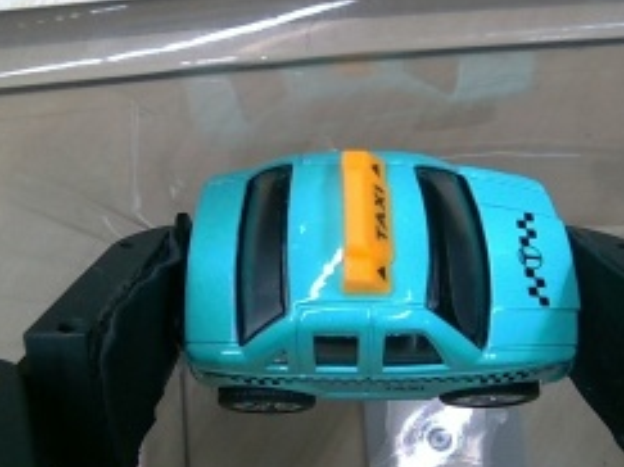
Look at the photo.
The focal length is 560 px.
the teal toy taxi span: 6 cm
gripper opening for the teal toy taxi: 4 cm
